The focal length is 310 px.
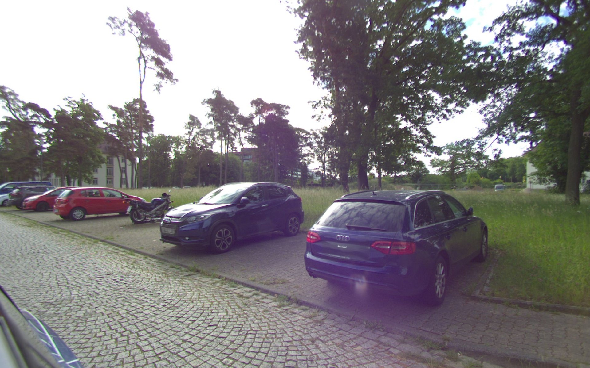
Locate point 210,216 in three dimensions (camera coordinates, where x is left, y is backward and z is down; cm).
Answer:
(175, -670, 72)

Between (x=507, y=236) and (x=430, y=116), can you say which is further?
(x=430, y=116)

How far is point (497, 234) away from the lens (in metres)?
6.97

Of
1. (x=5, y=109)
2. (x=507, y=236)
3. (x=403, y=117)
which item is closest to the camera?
(x=507, y=236)

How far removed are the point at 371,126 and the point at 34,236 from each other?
30.0m

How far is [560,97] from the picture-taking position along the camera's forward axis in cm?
1991

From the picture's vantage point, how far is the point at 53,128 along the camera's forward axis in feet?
152

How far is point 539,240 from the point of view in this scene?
6.26 m

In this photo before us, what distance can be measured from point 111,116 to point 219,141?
31669mm

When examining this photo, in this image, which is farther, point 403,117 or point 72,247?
point 403,117

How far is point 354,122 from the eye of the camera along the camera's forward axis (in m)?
25.3

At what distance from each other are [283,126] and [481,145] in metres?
43.9

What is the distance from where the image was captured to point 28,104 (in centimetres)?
4723

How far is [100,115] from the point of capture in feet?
203

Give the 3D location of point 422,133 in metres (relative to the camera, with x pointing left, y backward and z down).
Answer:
(-12.32, -28.54, -4.52)

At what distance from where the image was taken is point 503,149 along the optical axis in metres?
17.1

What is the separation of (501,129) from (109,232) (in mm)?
19910

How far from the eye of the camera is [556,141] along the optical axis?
36.1m

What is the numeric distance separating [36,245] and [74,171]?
65.4 metres

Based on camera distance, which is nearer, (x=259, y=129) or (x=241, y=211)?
(x=241, y=211)

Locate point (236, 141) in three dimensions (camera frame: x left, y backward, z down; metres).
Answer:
(11.77, -67.41, -8.82)

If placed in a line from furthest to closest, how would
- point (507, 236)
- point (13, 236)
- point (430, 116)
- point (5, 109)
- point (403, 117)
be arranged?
1. point (5, 109)
2. point (430, 116)
3. point (403, 117)
4. point (13, 236)
5. point (507, 236)

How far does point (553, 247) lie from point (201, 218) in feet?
22.3
